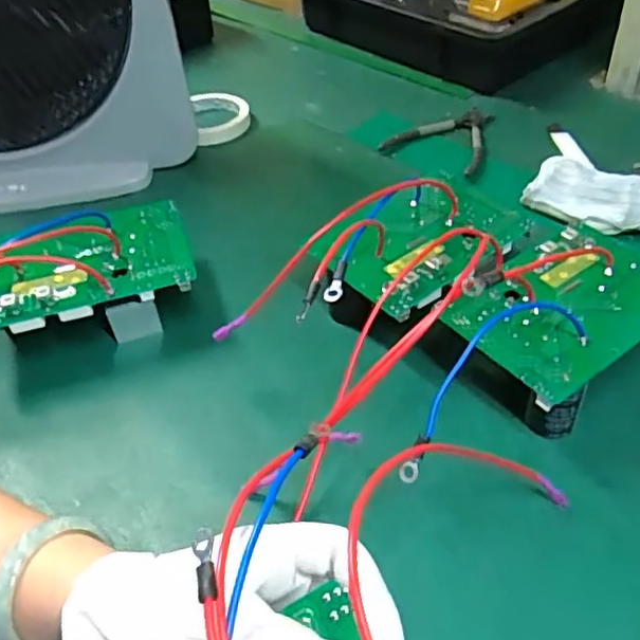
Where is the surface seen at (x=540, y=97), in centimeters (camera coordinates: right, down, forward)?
(26.3, -26.5, 77.0)

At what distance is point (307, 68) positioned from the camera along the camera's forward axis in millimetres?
869

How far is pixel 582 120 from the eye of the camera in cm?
73.2

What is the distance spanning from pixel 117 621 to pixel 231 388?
20.8cm

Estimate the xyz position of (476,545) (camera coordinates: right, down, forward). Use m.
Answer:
(0.093, 0.134, 0.380)

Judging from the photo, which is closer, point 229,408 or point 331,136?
point 229,408

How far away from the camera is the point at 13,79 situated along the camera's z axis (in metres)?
0.603

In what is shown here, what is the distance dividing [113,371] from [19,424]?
0.072 m

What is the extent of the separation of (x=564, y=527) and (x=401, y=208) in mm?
269

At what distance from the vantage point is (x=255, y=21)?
3.170 feet

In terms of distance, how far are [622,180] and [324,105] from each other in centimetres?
34.9

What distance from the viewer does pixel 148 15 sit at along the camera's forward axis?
0.600 meters

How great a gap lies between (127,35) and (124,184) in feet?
0.462

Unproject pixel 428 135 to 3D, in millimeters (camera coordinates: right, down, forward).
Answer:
(120, -201, 709)

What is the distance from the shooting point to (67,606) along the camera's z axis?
0.951ft

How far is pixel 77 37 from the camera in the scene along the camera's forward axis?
58.2 cm

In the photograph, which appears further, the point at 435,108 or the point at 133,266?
the point at 435,108

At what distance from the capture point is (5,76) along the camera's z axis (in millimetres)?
600

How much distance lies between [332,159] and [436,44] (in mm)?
226

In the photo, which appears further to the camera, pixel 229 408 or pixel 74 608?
pixel 229 408

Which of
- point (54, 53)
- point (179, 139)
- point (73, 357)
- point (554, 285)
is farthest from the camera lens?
point (179, 139)

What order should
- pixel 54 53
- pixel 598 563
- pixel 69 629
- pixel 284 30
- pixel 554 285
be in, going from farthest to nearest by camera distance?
1. pixel 284 30
2. pixel 54 53
3. pixel 554 285
4. pixel 598 563
5. pixel 69 629

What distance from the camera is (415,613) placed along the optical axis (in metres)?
0.354
